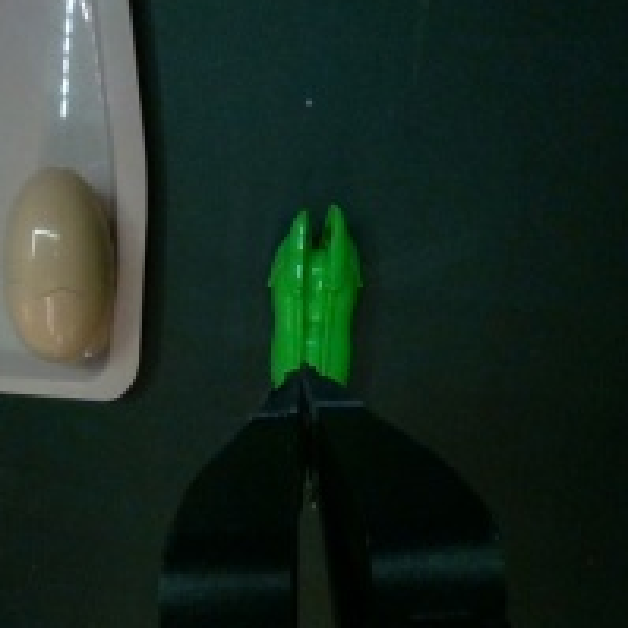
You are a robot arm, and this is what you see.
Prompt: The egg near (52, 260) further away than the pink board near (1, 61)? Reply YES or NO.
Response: NO

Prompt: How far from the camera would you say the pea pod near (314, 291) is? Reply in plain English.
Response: From where the picture was taken, the pea pod near (314, 291) is about 21.2 cm away.

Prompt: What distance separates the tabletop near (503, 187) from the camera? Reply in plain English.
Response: In this image, the depth of the tabletop near (503, 187) is roughly 21.3 cm.

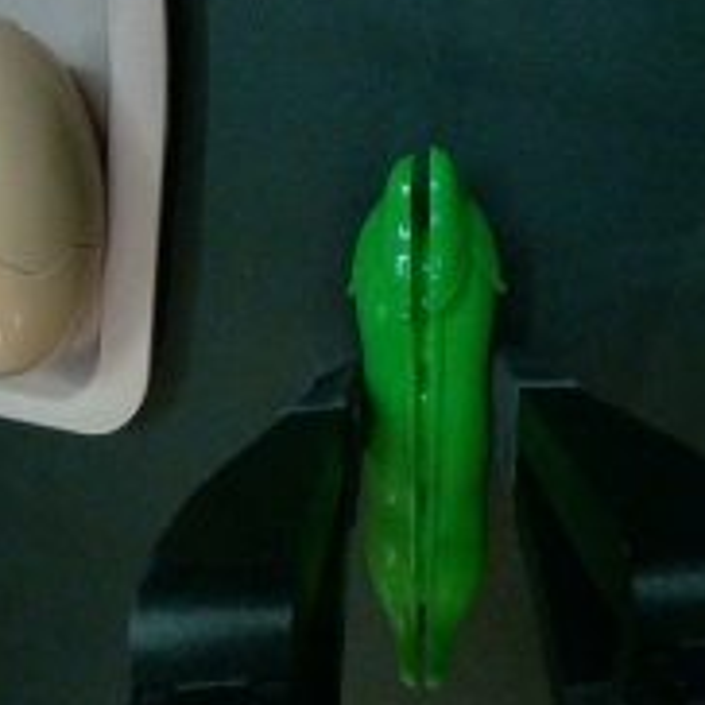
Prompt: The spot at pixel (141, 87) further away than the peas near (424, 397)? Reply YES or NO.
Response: YES

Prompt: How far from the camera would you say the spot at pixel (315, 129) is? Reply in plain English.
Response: From where the picture was taken, the spot at pixel (315, 129) is about 15.5 cm away.

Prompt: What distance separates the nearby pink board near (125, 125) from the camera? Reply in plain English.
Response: In this image, the depth of the nearby pink board near (125, 125) is roughly 15.4 cm.

